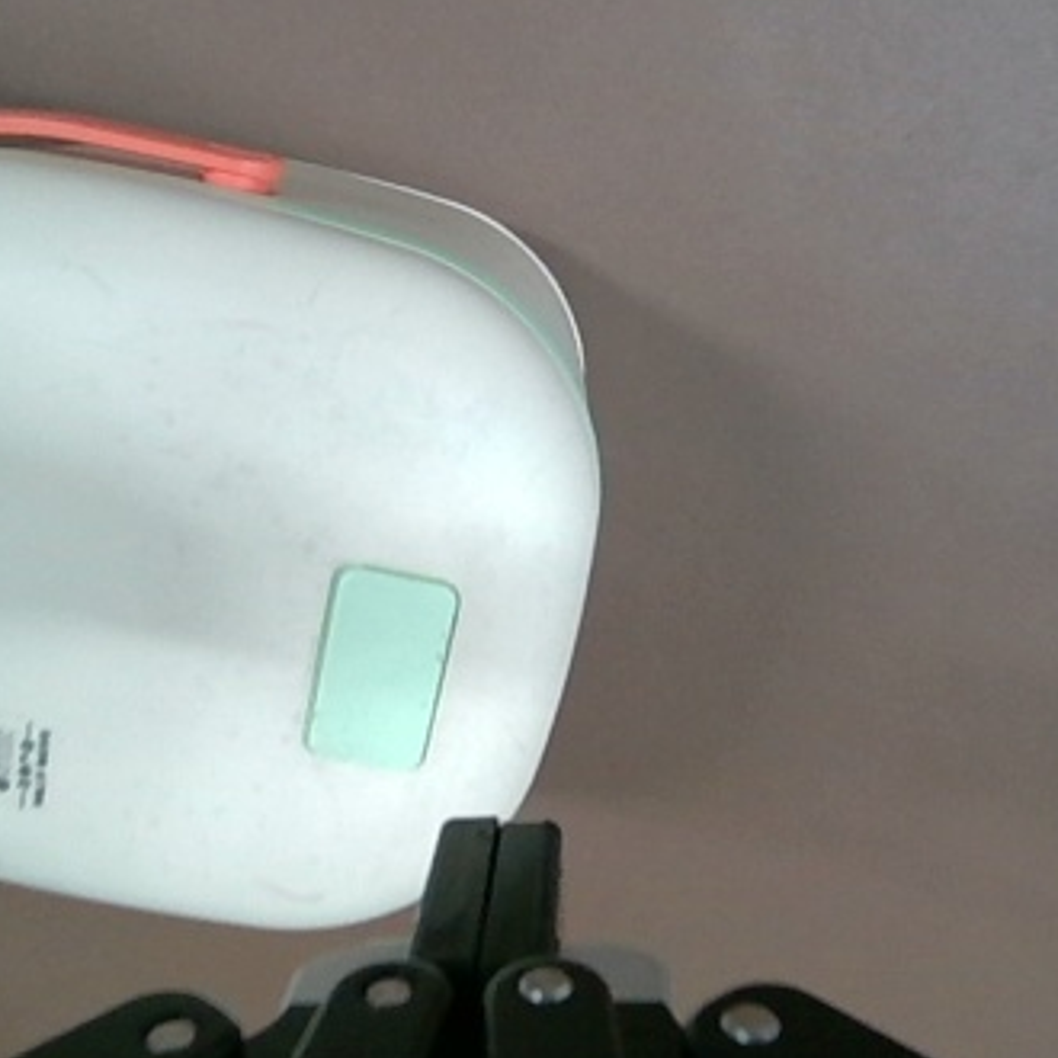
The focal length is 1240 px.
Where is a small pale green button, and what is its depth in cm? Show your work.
Pixel: (386, 646)
Edges: (318, 656), (440, 680)
Size in the image = √((440 - 318)² + (680 - 656)²) = 124 px
Physical size ≈ 2.5 cm
Depth = focal length × physical size / size in the image = 1240 × 2.5 / 124 = 25.0 cm
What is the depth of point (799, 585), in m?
0.440
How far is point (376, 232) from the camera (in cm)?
25.6
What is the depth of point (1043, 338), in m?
0.417
